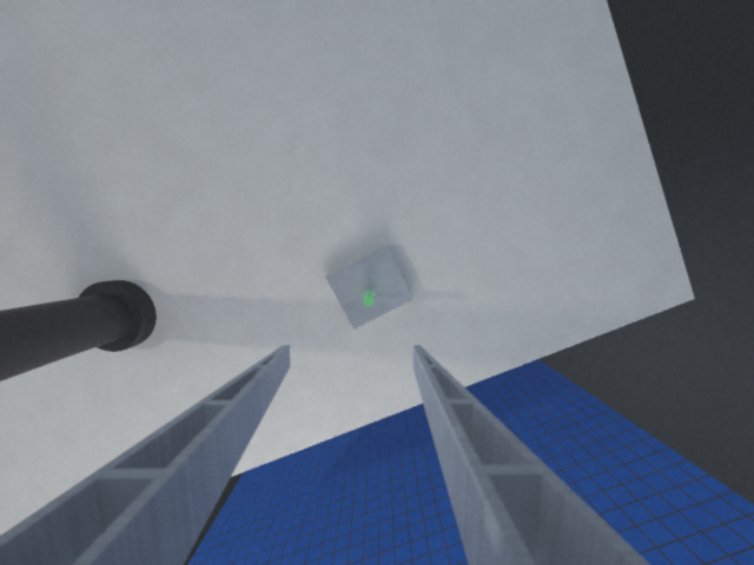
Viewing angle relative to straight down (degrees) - 6 degrees
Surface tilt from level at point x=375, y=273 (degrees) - 0 degrees
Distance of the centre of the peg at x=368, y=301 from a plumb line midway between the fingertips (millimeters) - 5mm
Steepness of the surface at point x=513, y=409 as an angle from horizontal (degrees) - 90 degrees
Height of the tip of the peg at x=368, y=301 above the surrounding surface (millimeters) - 54mm
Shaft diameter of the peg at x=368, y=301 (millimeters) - 10mm
